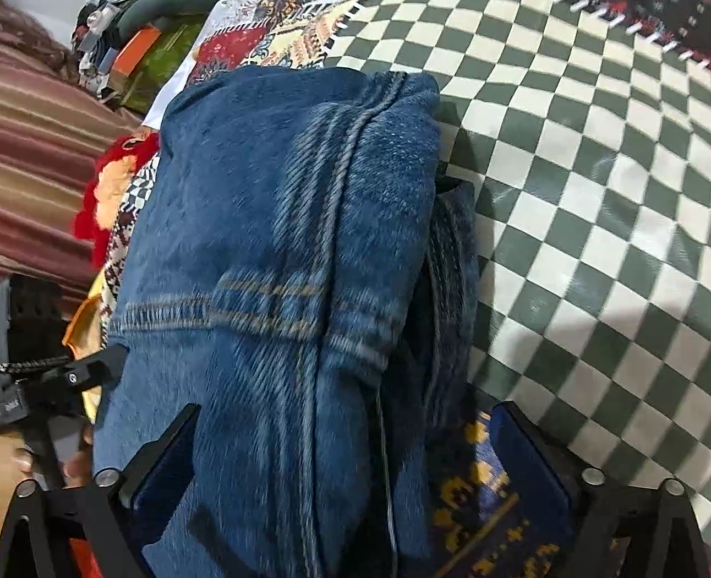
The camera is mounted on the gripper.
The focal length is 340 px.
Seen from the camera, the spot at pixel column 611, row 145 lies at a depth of 90 mm.
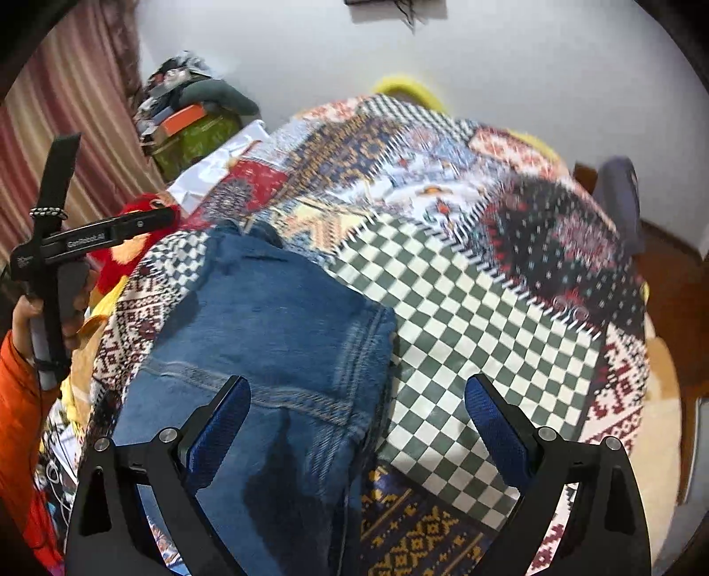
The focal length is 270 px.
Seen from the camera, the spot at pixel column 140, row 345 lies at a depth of 336 mm.
